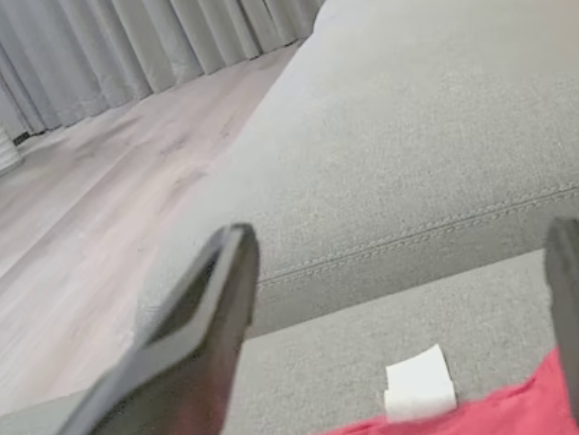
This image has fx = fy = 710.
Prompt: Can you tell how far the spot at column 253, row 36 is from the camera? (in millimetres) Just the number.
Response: 3668

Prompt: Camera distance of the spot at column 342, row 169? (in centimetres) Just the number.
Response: 60

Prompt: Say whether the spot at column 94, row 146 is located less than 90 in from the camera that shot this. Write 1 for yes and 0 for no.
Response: 0

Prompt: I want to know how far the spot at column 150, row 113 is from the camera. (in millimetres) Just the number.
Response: 3347

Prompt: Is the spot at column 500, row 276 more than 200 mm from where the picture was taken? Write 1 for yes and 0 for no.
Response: 1

